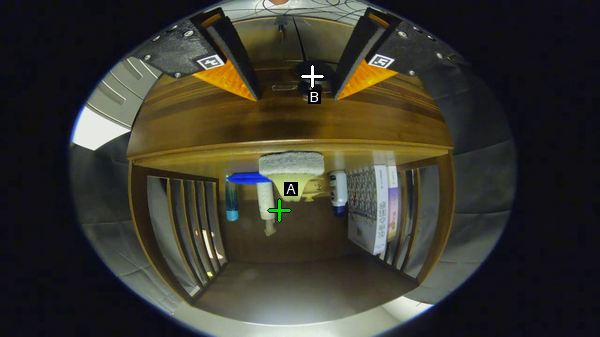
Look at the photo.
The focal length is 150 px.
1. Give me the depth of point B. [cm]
Close to 11.9cm.
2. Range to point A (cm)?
48.3cm.
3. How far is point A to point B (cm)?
approx 45.9cm
